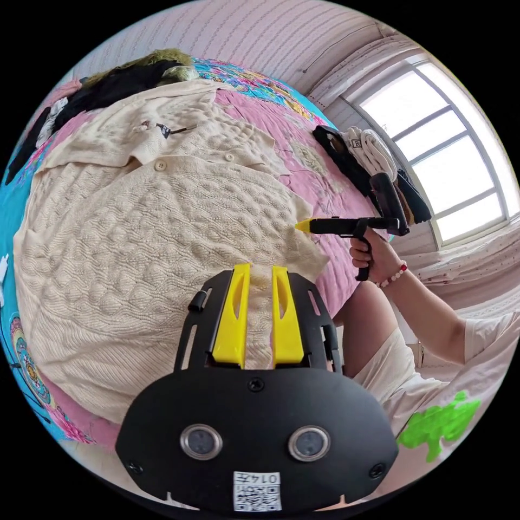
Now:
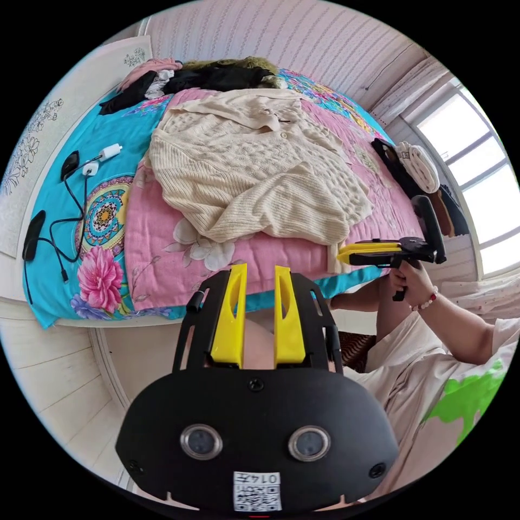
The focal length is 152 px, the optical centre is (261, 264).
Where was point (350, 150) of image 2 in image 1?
[286, 150]
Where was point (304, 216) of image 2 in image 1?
hidden
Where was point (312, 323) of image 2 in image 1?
on the gripper
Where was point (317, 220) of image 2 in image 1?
hidden
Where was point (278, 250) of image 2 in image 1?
hidden
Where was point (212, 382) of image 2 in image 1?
on the gripper
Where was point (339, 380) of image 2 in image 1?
on the gripper
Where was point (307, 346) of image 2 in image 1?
on the gripper
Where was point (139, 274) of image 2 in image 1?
out of view
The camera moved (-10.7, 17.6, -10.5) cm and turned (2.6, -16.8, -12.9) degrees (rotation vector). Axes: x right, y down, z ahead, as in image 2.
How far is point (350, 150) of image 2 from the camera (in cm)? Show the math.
In image 1: (286, 150)
Lens distortion: too large to triangulate
Depth by eye ≈ 45.9 cm
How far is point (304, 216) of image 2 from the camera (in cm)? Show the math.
In image 1: hidden, so can't triangulate
Depth by eye ≈ 26.8 cm
